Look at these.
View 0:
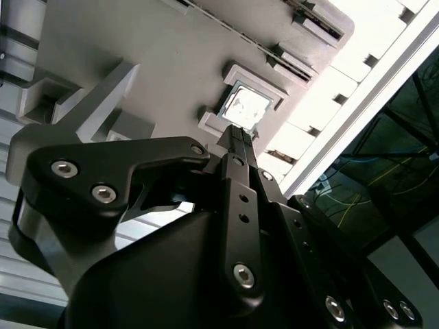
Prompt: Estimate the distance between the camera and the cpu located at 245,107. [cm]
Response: 23.8 centimeters

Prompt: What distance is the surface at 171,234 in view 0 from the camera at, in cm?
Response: 7.5 centimeters

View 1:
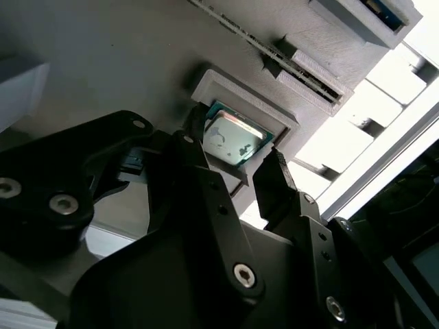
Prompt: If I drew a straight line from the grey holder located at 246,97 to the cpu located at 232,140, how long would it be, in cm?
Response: 2.4 centimeters

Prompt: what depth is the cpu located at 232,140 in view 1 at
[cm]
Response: 14.8 centimeters

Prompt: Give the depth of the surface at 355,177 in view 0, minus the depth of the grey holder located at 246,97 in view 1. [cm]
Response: 120.9 centimeters

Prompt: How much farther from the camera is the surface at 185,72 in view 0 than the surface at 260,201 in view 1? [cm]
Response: 9.3 centimeters

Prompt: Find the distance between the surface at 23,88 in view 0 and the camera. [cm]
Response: 19.9 centimeters

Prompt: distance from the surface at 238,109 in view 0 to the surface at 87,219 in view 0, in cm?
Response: 19.0 centimeters

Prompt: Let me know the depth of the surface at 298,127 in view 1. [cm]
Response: 14.6 centimeters

